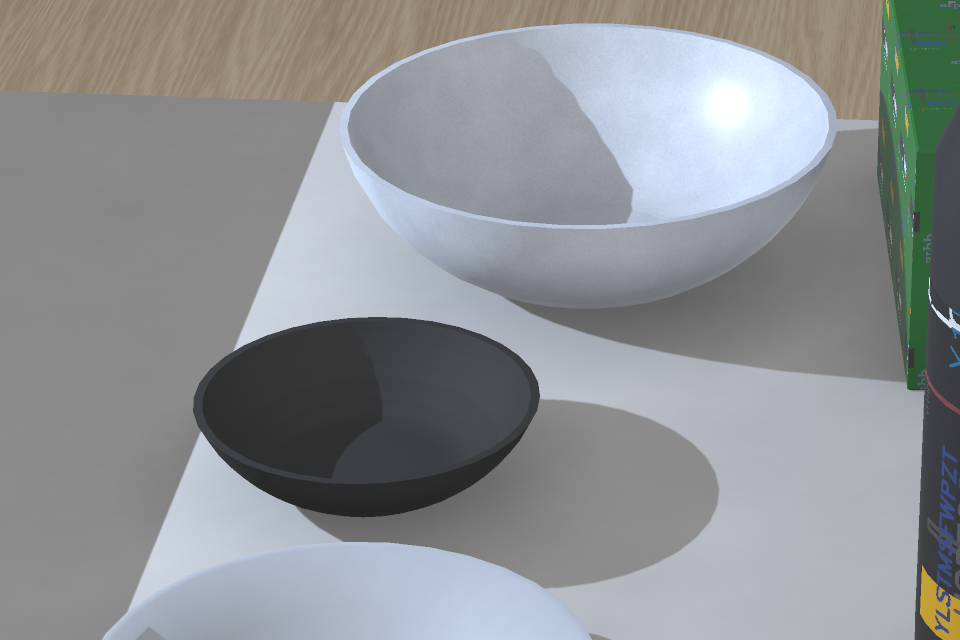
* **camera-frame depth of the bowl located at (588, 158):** 1.36 meters
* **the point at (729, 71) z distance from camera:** 1.35 meters
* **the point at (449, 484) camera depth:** 1.13 meters
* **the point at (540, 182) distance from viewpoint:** 1.36 meters
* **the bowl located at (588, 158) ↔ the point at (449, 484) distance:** 0.27 meters
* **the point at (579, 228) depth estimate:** 1.21 meters
